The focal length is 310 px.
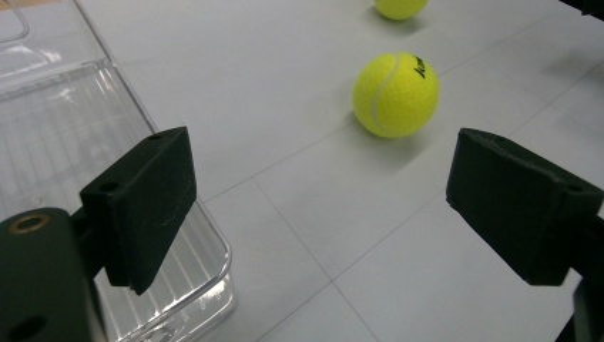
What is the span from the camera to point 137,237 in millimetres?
70

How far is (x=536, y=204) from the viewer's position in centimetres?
6.9

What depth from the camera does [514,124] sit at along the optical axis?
299 millimetres

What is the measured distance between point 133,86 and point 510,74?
0.390 metres

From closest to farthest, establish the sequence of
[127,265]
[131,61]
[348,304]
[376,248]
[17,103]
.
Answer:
[127,265] → [348,304] → [376,248] → [17,103] → [131,61]

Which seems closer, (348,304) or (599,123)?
(348,304)

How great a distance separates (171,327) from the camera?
0.167 metres

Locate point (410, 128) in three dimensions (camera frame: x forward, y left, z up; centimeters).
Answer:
(23.4, -8.3, 3.2)

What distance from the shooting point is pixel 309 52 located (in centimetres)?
32.1

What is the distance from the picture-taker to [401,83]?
0.218 metres

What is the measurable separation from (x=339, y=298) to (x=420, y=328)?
51 millimetres

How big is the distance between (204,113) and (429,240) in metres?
0.199

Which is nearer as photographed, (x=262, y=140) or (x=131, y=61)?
(x=262, y=140)

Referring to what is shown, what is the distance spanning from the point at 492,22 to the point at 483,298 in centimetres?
37.6

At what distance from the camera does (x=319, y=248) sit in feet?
0.666

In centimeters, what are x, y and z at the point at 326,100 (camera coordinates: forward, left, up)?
(28.3, -2.3, 6.5)

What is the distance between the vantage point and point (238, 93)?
0.273 m
